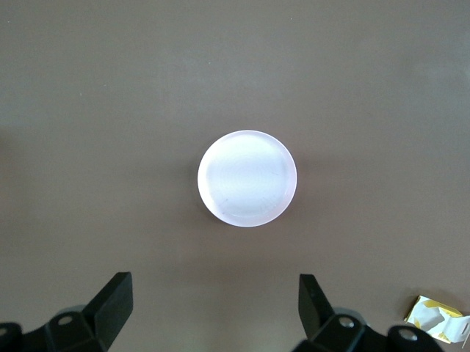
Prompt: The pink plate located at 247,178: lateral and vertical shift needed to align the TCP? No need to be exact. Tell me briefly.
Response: Slide 3 cm right and 1 cm up.

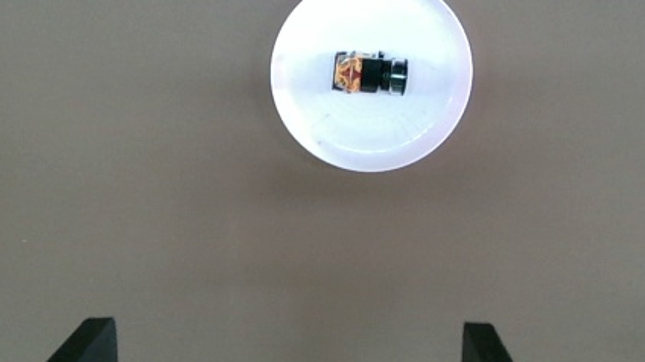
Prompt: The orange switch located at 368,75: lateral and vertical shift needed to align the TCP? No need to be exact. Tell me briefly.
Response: Slide 5 cm right and 6 cm up.

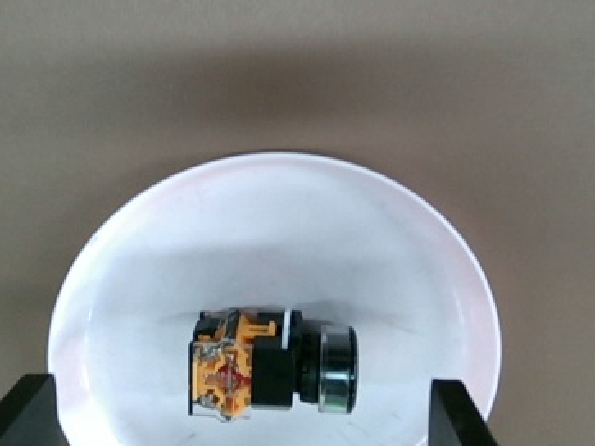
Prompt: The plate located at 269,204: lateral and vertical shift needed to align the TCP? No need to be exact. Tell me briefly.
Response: Slide 0 cm right and 3 cm up.

